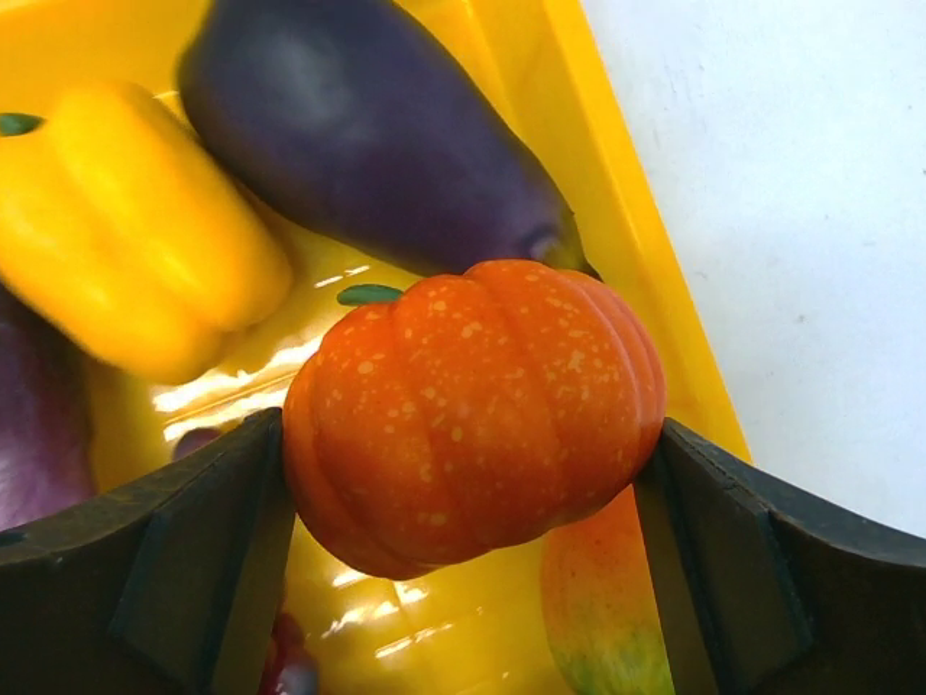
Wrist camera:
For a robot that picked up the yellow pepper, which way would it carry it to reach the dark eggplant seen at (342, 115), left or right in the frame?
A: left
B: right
B
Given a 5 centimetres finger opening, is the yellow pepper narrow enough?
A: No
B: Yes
A
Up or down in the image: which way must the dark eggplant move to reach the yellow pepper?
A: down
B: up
A
